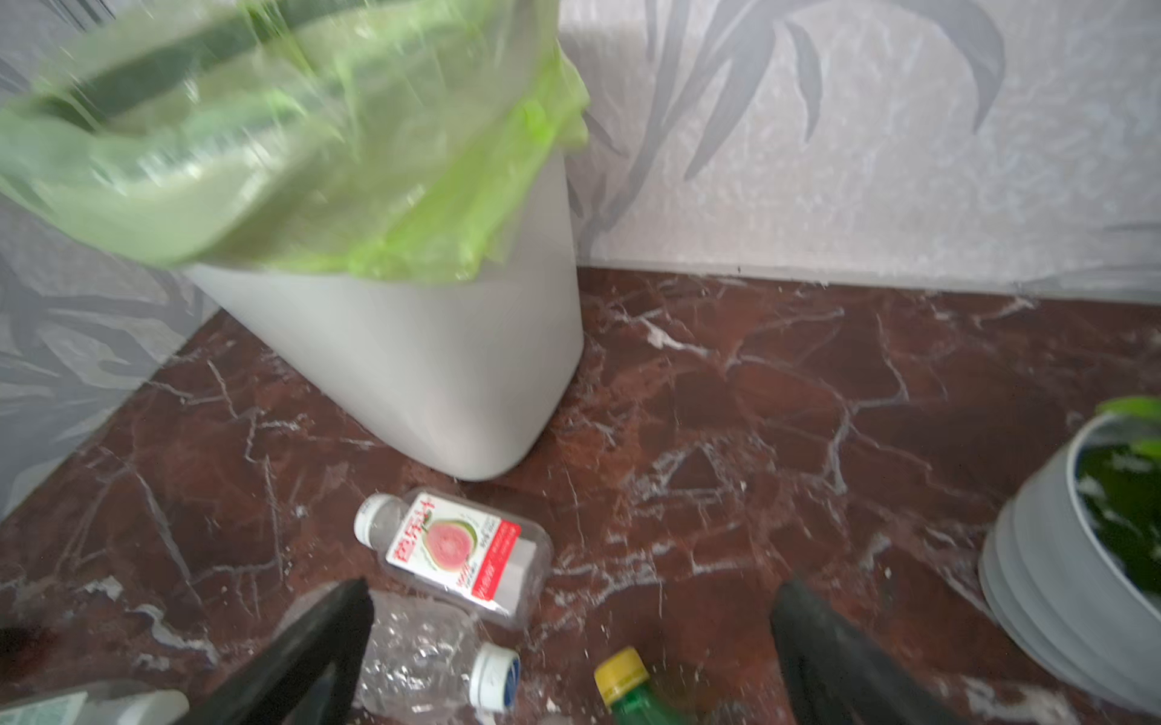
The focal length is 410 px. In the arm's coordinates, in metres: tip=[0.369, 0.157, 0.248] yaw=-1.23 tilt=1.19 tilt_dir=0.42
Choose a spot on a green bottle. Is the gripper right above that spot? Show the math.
Green bottle: pixel (623, 675)
Where the gripper would land: (625, 687)
Offset right in the picture: about -0.001 m
Offset up in the picture: about 0.006 m
Picture right, in the arm's axes = (cos(yaw), sin(yaw)) = (cos(-1.23), sin(-1.23)) = (0.334, -0.942)
Picture up, in the arm's axes = (-sin(yaw), cos(yaw)) = (0.942, 0.334)
Move = offset right * picture right + offset up * picture up = -0.001 * (0.334, -0.942) + 0.006 * (0.942, 0.334) = (0.005, 0.003) m
New position = tip + move = (0.369, 0.157) + (0.005, 0.003) = (0.374, 0.160) m
Length of the move = sqrt(0.005^2 + 0.003^2) = 0.006 m
Lined up (within 0.02 m)? 0.006 < 0.02, so yes
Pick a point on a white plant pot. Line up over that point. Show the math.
White plant pot: pixel (1037, 608)
Where the gripper would land: (625, 687)
Offset right in the picture: about 0.219 m
Offset up in the picture: about 0.025 m
Picture right, in the arm's axes = (cos(yaw), sin(yaw)) = (cos(-1.23), sin(-1.23)) = (0.334, -0.942)
Picture up, in the arm's axes = (-sin(yaw), cos(yaw)) = (0.942, 0.334)
Move = offset right * picture right + offset up * picture up = 0.219 * (0.334, -0.942) + 0.025 * (0.942, 0.334) = (0.097, -0.198) m
New position = tip + move = (0.369, 0.157) + (0.097, -0.198) = (0.466, -0.041) m
Length of the move = sqrt(0.097^2 + (-0.198)^2) = 0.220 m
Lined up before moving (within 0.02 m)? 0.220 >= 0.02, so no
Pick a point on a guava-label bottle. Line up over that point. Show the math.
Guava-label bottle: pixel (473, 554)
Where the gripper would land: (625, 687)
Offset right in the picture: about -0.100 m
Offset up in the picture: about 0.074 m
Picture right, in the arm's axes = (cos(yaw), sin(yaw)) = (cos(-1.23), sin(-1.23)) = (0.334, -0.942)
Picture up, in the arm's axes = (-sin(yaw), cos(yaw)) = (0.942, 0.334)
Move = offset right * picture right + offset up * picture up = -0.100 * (0.334, -0.942) + 0.074 * (0.942, 0.334) = (0.036, 0.119) m
New position = tip + move = (0.369, 0.157) + (0.036, 0.119) = (0.405, 0.276) m
Length of the move = sqrt(0.036^2 + 0.119^2) = 0.124 m
Lined up before moving (within 0.02 m)? 0.124 >= 0.02, so no
